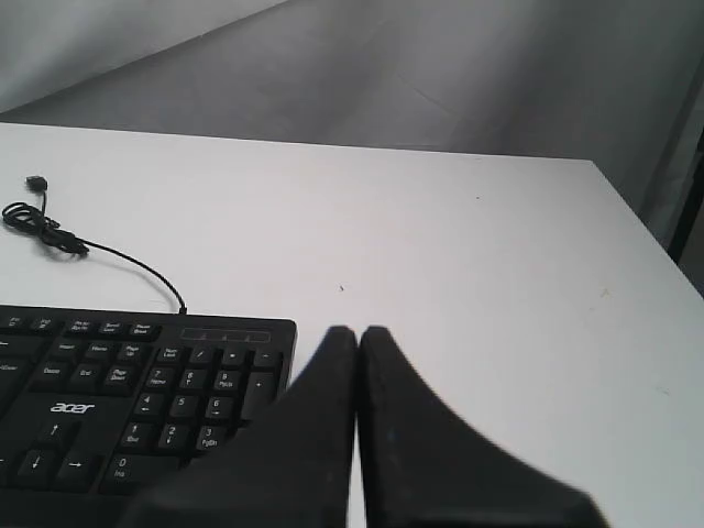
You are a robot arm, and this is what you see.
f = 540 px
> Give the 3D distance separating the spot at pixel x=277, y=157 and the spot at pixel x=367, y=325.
approx. 31.2 centimeters
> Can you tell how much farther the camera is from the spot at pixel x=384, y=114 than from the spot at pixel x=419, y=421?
approx. 84.9 centimeters
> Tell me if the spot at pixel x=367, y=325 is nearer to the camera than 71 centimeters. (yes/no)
yes
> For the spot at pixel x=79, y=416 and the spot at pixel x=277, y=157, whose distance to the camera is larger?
the spot at pixel x=277, y=157
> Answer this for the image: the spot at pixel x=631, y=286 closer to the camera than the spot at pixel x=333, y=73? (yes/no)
yes
